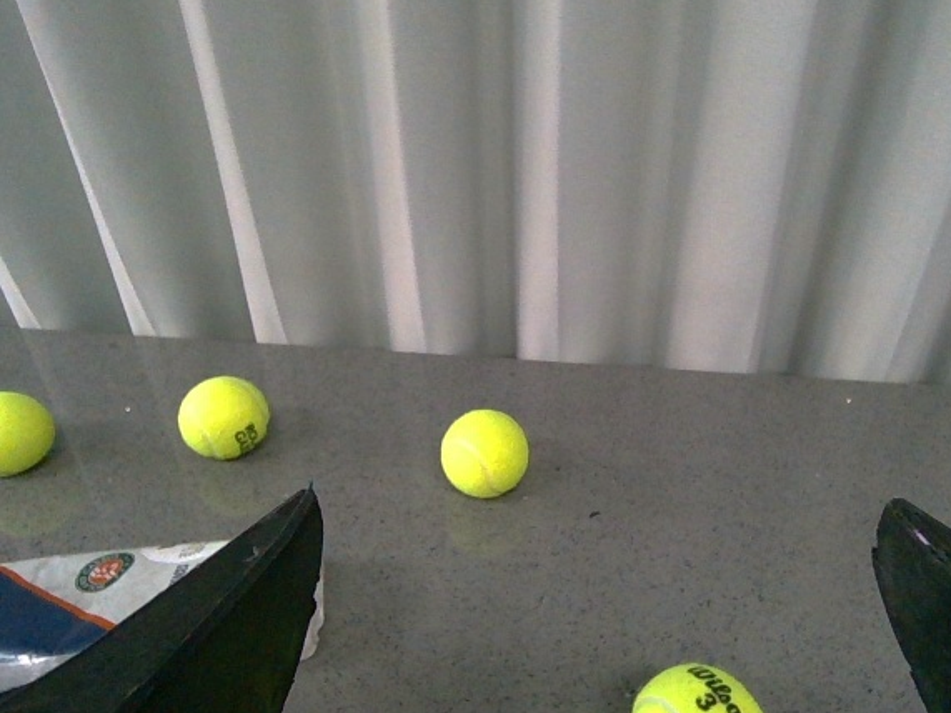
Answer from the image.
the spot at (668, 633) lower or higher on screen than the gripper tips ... lower
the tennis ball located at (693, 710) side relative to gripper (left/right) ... right
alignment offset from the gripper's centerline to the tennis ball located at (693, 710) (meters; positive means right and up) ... (0.066, -0.222)
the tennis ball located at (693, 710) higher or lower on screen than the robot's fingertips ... lower
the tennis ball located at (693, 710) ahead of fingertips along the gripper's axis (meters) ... 0.108
